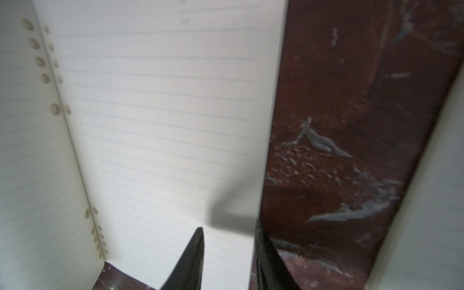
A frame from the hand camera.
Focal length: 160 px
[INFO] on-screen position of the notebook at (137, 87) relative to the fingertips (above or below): above
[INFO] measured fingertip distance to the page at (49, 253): 5 inches
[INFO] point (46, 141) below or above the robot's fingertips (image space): above
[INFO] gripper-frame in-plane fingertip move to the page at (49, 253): 5 inches to the left, then 1 inch down
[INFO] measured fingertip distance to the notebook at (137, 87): 4 inches
